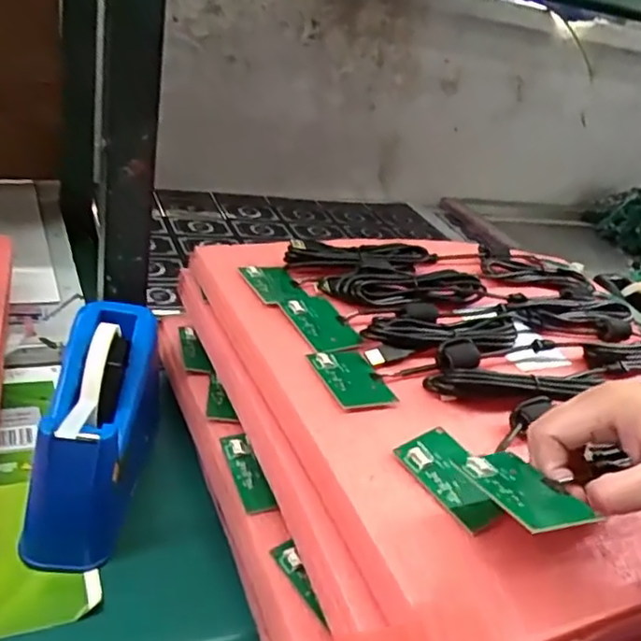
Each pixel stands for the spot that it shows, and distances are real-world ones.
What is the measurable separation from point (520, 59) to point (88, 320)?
2.987 feet

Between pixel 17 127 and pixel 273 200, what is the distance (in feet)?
1.28

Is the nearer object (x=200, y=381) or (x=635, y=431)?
(x=635, y=431)

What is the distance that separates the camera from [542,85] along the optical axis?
3.943ft

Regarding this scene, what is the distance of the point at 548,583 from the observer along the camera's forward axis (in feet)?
1.16

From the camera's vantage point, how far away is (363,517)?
36.5cm

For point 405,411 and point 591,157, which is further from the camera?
point 591,157

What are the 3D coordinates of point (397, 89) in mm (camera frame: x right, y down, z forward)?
(126, -379, 1063)

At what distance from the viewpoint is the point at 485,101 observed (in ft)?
3.78

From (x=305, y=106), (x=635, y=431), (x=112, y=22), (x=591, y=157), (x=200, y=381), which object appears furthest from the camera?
(x=591, y=157)

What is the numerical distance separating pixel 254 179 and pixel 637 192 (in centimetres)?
81.3

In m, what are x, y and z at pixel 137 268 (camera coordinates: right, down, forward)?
(-0.166, -0.047, 0.589)

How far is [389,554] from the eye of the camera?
0.35 meters

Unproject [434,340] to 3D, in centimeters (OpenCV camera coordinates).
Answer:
(9.0, 1.6, 51.7)

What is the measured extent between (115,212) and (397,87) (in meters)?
0.66

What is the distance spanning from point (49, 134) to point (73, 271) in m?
0.21

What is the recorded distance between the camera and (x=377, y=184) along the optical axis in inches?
45.97

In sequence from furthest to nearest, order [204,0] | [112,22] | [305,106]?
[305,106], [204,0], [112,22]

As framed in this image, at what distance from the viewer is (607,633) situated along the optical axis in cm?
34.7

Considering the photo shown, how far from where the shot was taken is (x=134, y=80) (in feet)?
1.59

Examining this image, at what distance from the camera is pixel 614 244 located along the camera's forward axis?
127.4 cm

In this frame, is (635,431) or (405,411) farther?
(405,411)

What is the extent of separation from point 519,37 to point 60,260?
2.758 feet
